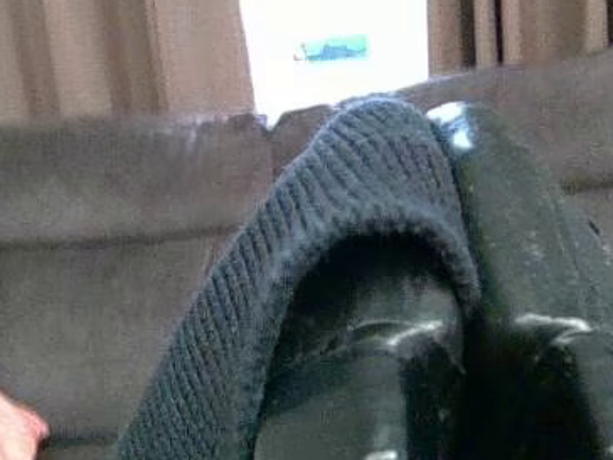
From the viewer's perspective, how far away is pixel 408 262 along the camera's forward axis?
0.208 feet

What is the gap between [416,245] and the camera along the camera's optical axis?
0.209 ft

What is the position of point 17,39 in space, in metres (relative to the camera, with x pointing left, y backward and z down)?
(0.557, -1.290, -0.367)

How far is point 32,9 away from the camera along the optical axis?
125.9cm

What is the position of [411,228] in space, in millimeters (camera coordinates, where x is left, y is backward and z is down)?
(-10, -63, 0)

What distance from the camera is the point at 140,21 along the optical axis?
49.59 inches

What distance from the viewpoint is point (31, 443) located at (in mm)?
963

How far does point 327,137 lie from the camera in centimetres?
7.3

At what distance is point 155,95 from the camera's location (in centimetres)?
128.3

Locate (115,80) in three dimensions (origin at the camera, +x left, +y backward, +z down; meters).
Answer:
(0.368, -1.296, -0.289)

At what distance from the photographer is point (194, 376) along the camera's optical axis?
0.070m

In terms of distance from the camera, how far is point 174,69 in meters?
1.235
